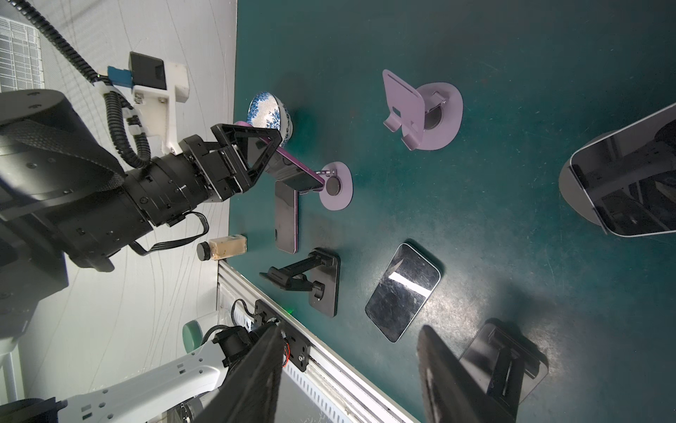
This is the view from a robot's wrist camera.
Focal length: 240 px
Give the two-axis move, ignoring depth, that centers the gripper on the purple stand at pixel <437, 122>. 122 mm right and 38 mm up
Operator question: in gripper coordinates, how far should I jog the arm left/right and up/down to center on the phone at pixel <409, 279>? 92 mm right and 162 mm down
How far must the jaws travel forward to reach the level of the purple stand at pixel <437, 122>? about 276 mm
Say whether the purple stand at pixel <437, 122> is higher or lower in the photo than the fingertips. higher
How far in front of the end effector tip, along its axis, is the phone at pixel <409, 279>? about 209 mm
